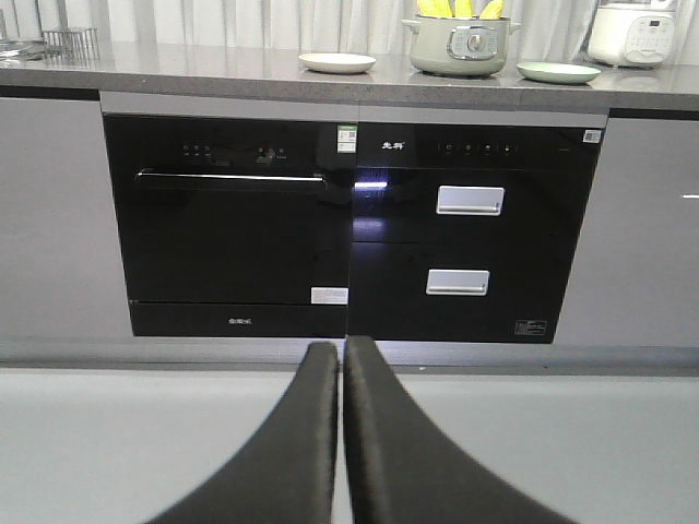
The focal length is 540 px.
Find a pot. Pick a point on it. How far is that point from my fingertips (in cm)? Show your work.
Where the fingertips would meet: pixel (340, 372), depth ≈ 12.0 cm
Pot: pixel (448, 46), depth ≈ 127.2 cm
Forward = object depth - fingertip depth = 127.2 - 12.0 = 115.2 cm
Right of the fingertips ≈ 25.5 cm
Down from the fingertips ≈ -47.8 cm
Total distance = sqrt(forward^2 + right^2 + down^2) = sqrt(115.2^2 + 25.5^2 + (-47.8)^2) = 127.3 cm
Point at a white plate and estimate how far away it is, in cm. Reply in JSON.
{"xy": [554, 75], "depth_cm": 126.5}
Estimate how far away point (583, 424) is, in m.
1.48
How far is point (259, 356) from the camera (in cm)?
151.3
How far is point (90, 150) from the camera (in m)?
1.25
